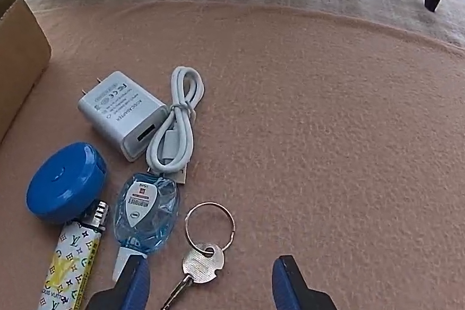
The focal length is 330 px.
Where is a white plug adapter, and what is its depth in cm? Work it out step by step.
Location: (121, 108)
Opposite edges: (102, 135), (146, 90)
Size in pixels = √((146 - 102)² + (135 - 90)²) = 63 px
True size ≈ 3.5 cm
Depth = focal length × true size / size in pixels = 330 × 3.5 / 63 = 18.3 cm
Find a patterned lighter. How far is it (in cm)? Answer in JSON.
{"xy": [79, 237], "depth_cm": 15.4}
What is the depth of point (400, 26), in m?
0.225
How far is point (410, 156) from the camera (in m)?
0.166
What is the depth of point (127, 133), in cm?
16.6
